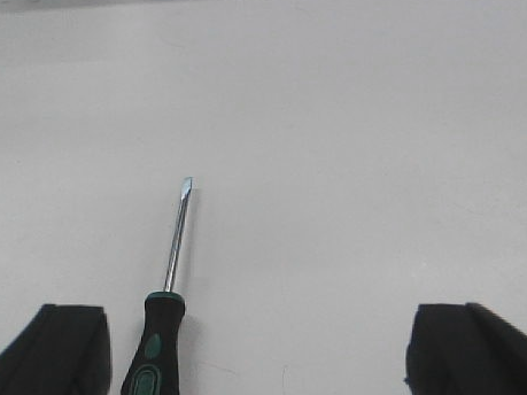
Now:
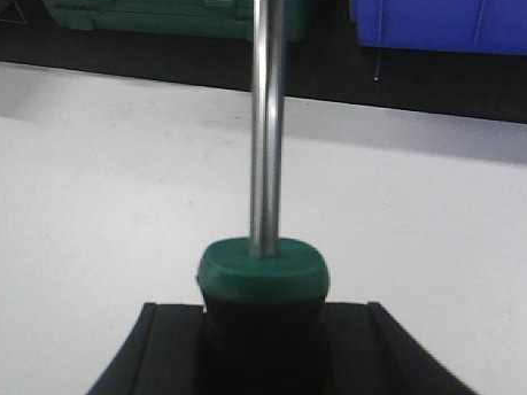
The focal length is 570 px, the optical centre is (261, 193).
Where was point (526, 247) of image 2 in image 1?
[317, 53]
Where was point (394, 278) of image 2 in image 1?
[191, 105]
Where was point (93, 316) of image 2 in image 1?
out of view
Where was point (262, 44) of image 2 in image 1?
out of view
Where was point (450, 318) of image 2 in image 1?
[251, 125]
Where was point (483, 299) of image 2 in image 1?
[282, 102]
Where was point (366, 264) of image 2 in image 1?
[160, 99]
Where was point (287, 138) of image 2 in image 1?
[63, 9]
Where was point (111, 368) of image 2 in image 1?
on the gripper
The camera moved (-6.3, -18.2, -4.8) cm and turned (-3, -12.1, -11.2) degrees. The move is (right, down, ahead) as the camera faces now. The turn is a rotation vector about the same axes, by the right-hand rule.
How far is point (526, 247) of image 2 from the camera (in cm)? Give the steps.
Match in image 1: (317, 53)
Lens distortion: small
Without the rotation = (317, 53) rotated by (3, 12.1, 11.2) degrees = (476, 40)
Disparity in y = 40 - 247 = -207 px
Pixels from centre = 40 - 193 = -153 px
Depth = (focal length * move down - pixels from centre * move ahead) / disparity = (570 * (-18.2) - (-153) * (-4.8)) / (-207) = (-10374 - 734.4) / (-207) = -11108.4 / (-207) = 53.7 cm
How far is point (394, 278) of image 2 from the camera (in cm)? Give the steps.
Match in image 1: (191, 105)
Lens distortion: small
Without the rotation = (191, 105) rotated by (3, 12.1, 11.2) degrees = (333, 74)
Disparity in y = 74 - 278 = -204 px
Pixels from centre = 74 - 193 = -119 px
Depth = (focal length * move down - pixels from centre * move ahead) / disparity = (570 * (-18.2) - (-119) * (-4.8)) / (-204) = (-10374 - 571.2) / (-204) = -10945.2 / (-204) = 53.7 cm
